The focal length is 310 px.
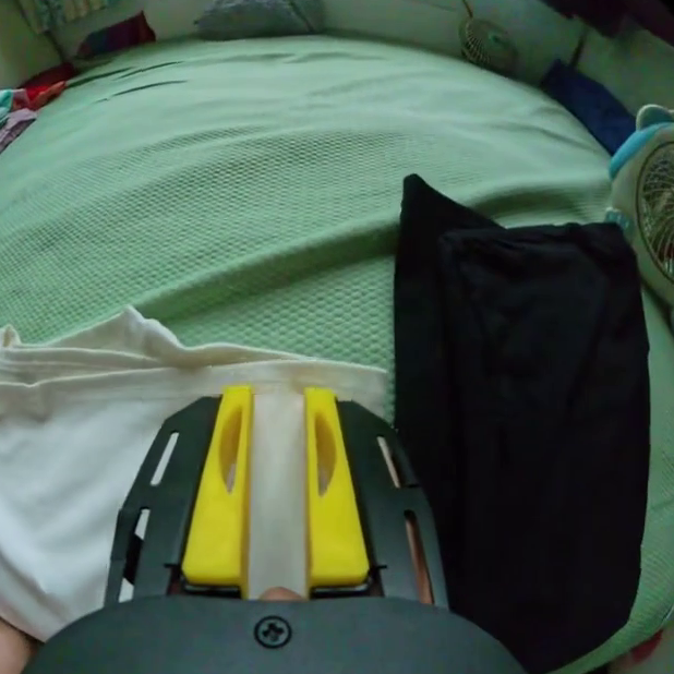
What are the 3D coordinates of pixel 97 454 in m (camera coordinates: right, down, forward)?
(-0.174, 0.080, 0.166)

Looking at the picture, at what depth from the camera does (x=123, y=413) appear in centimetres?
18.2

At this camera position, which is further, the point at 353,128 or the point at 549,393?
the point at 353,128

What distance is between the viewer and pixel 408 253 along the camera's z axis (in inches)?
9.49

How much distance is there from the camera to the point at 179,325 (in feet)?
0.692

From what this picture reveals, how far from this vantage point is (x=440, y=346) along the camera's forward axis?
0.693 feet

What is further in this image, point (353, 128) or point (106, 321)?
point (353, 128)

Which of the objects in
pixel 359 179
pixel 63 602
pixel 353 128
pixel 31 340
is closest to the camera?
pixel 63 602

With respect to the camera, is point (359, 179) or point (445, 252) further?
point (359, 179)

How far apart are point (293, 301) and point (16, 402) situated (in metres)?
0.262

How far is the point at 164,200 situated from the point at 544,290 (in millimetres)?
380

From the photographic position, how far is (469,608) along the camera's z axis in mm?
132

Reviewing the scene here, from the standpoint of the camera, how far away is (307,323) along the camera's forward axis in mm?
225

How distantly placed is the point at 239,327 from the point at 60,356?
0.148 meters

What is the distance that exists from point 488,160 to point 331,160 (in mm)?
230

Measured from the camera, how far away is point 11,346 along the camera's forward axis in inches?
7.07

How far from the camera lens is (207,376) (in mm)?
192

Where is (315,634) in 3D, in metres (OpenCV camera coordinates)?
(-0.001, 0.049, 0.036)

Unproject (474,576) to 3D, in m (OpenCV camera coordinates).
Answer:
(0.094, 0.139, 0.142)

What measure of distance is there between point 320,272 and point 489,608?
271mm

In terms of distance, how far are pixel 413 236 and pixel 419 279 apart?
1.47 inches

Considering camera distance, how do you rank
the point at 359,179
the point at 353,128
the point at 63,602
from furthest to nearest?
the point at 353,128
the point at 359,179
the point at 63,602

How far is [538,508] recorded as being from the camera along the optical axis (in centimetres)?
16.9
